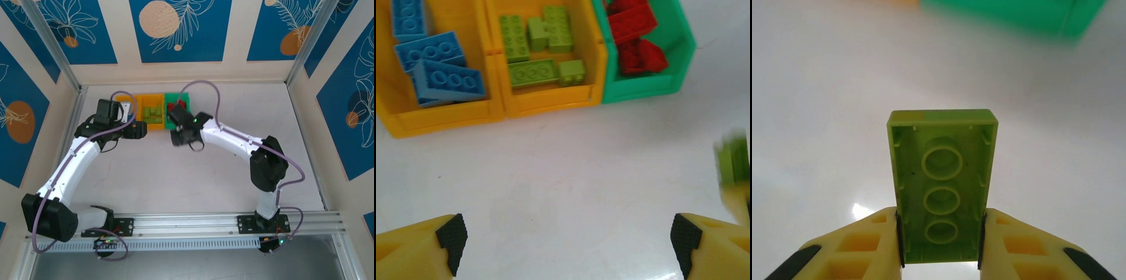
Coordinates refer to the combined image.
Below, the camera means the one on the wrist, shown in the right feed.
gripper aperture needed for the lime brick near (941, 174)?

3.2cm

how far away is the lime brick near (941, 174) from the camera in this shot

7.9cm

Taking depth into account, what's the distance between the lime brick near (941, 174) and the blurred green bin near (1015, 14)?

14.2cm

